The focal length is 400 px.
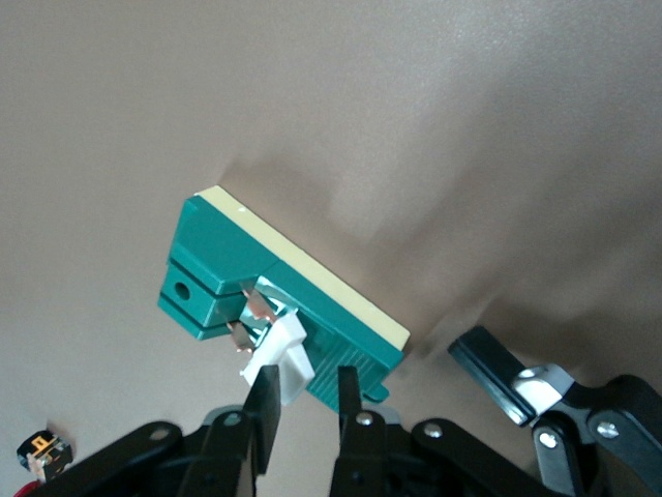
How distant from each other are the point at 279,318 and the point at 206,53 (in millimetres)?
120

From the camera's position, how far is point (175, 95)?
0.628 feet

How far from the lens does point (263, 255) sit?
0.576 ft

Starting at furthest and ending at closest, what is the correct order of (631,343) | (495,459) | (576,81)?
(631,343) → (576,81) → (495,459)

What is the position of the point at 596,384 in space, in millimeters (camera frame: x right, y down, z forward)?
(103, 53, 155)

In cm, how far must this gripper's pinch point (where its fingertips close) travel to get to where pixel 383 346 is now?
3.7

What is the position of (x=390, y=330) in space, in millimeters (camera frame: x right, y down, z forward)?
(25, 35, 176)

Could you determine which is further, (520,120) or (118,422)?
(118,422)

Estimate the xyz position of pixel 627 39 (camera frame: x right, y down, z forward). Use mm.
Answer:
(84, -60, 114)

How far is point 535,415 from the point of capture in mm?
135

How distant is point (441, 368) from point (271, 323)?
0.266 ft

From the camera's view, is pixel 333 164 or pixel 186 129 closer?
pixel 333 164

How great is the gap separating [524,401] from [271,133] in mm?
145

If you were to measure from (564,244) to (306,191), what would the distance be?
10.4 cm

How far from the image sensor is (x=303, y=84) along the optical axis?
161 millimetres

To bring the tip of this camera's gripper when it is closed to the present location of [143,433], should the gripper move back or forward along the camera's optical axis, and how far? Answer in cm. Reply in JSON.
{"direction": "back", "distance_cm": 5.3}

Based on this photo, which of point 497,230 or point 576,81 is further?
point 497,230

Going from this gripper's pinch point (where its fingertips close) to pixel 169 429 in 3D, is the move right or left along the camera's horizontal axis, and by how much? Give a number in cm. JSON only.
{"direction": "left", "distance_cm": 3.7}

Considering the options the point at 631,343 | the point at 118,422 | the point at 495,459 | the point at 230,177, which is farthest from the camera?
the point at 118,422

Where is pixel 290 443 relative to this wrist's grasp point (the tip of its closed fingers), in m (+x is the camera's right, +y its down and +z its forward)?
(-0.017, 0.064, 0.091)

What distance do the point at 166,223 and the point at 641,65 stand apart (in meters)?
0.22

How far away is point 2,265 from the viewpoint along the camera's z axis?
33.8 centimetres

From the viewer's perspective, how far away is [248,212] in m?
0.19

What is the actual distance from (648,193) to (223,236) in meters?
0.15

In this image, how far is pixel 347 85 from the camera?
15.4 centimetres

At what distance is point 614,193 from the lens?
0.423 ft

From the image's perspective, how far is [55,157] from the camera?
0.25m
